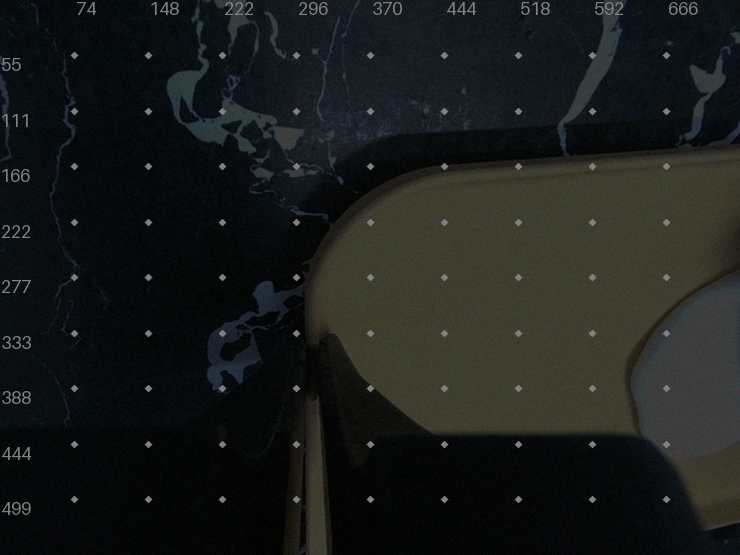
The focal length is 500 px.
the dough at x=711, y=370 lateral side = right
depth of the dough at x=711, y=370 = 19.0 cm
